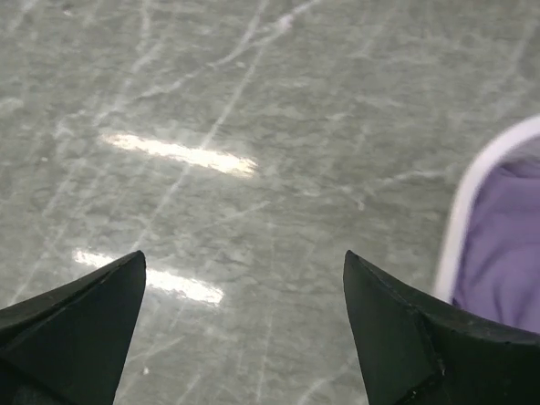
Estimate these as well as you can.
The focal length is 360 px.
> Which way is the lavender-purple cloth t-shirt @ (507, 246) from the fingertips, left or right, and how far?
a. left: 20.3cm b. right: 20.3cm
b
> How much more forward travel do the fingers need to be level with the lavender-purple cloth t-shirt @ (507, 246)?
a. 2.0cm b. 1.0cm c. 4.1cm d. 8.1cm
d
